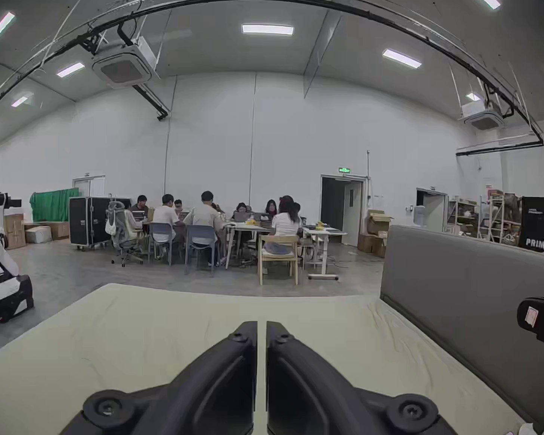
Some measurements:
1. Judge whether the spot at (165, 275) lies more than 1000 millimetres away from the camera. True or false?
True.
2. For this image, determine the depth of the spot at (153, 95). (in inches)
Approximately 175.3 inches.
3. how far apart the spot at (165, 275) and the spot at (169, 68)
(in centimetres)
Just about 632.0 centimetres.
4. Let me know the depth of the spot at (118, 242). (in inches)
About 122.3 inches.
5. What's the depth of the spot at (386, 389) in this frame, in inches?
Its depth is about 19.5 inches.
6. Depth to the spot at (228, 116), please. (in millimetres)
It's 5935 millimetres away.
